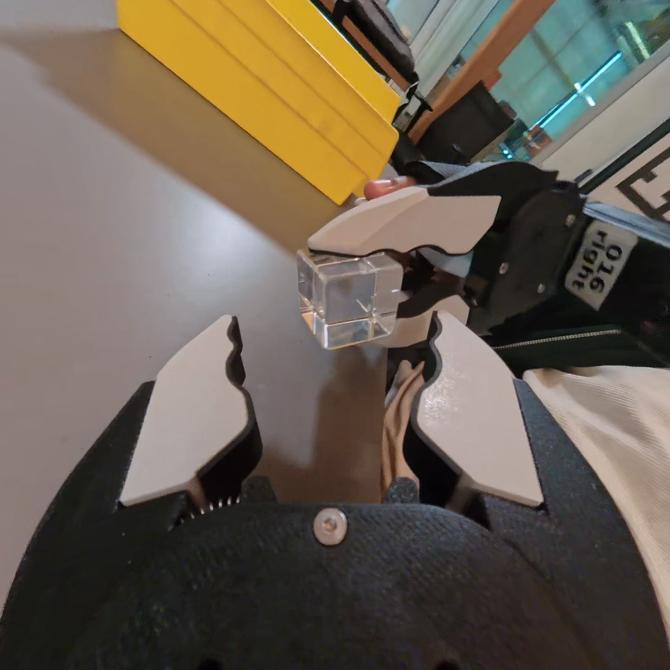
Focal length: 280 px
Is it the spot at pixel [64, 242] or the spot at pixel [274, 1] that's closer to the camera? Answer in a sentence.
The nearer one is the spot at pixel [64, 242].

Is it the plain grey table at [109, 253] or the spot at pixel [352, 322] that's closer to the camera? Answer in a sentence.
The nearer one is the spot at pixel [352, 322].

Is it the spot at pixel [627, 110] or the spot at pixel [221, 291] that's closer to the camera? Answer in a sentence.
The nearer one is the spot at pixel [221, 291].

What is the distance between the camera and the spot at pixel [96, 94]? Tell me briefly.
212 mm from the camera.

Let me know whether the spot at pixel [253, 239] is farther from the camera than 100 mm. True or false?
True

